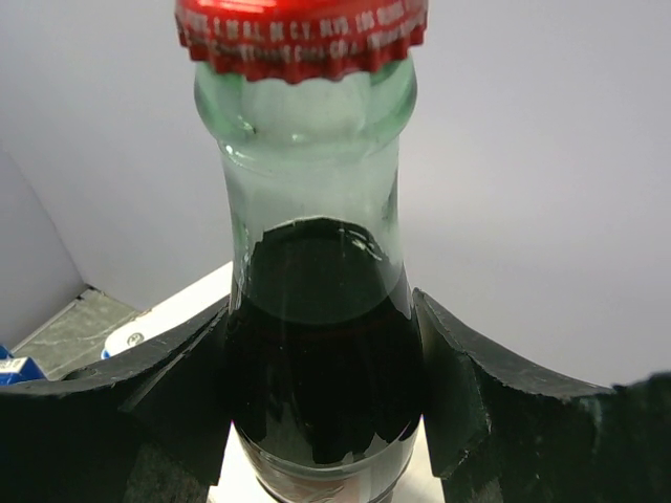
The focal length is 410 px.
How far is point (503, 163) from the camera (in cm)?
30.9
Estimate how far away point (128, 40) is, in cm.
42.0
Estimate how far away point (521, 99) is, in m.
0.28
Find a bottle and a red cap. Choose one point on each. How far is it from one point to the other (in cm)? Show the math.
Bottle: pixel (306, 84), depth: about 6.6 cm
Red cap: pixel (295, 41), depth: about 6.2 cm
Gap in the image plane: about 0.5 cm
Depth gap = 6.6 - 6.2 = 0.4 cm
Straight-line distance = sqrt(gap in the image plane^2 + depth gap^2) = sqrt(0.5^2 + 0.4^2) = 0.6 cm
